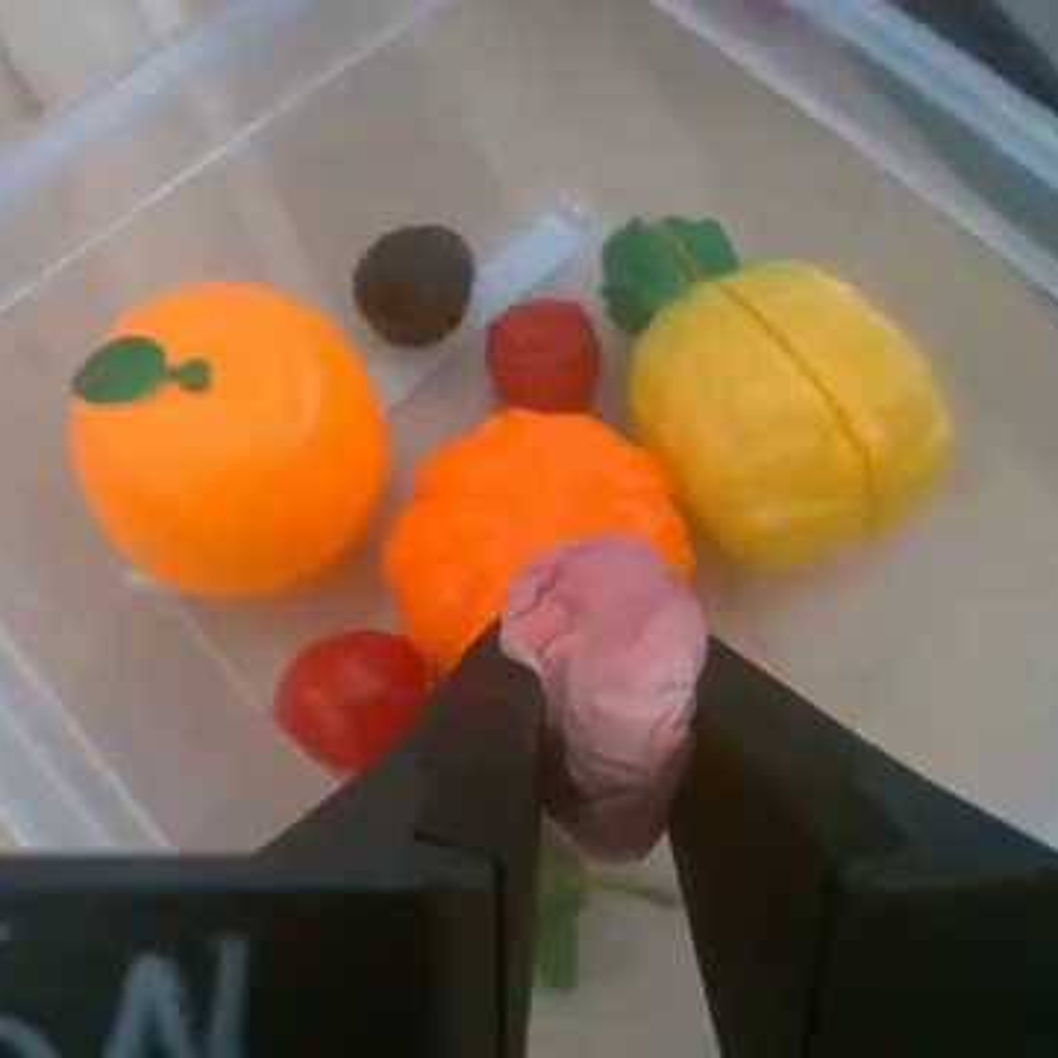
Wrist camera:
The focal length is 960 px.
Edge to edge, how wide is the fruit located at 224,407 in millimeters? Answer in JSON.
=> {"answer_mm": 48}
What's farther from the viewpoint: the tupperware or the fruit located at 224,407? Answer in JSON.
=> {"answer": "tupperware"}
